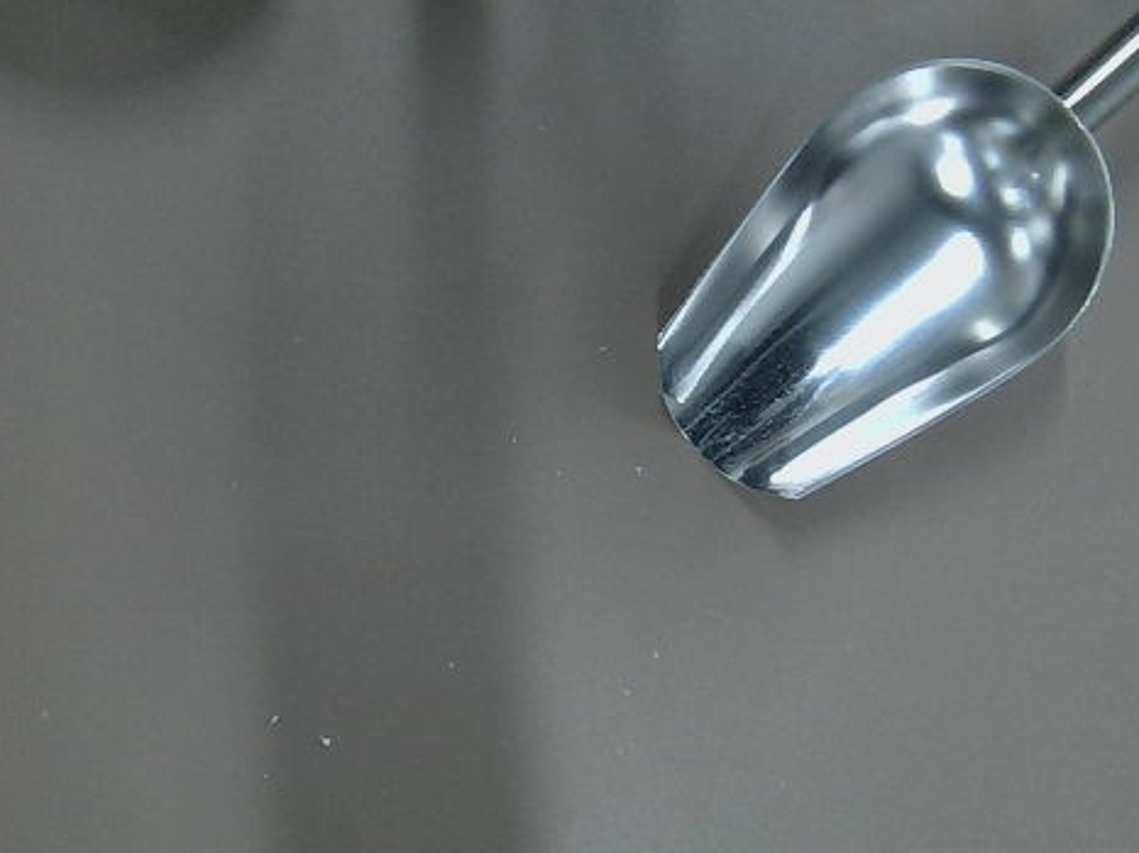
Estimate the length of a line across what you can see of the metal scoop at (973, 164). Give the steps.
Actual size ≈ 8.9 cm
Edge pixels: (887, 78), (1096, 287)
Apparent size = √((1096 − 887)² + (287 − 78)²) = 296 px
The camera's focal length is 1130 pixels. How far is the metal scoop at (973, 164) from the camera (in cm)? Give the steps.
Distance = focal length × actual size ÷ apparent size = 1130 × 8.9 ÷ 296 = 34.0 cm
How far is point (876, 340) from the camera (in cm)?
36.0
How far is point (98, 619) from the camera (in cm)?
39.7
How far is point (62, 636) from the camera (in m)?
0.397
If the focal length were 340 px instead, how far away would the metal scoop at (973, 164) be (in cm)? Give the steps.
Distance = focal length × actual size ÷ apparent size = 340 × 8.9 ÷ 296 = 10.2 cm
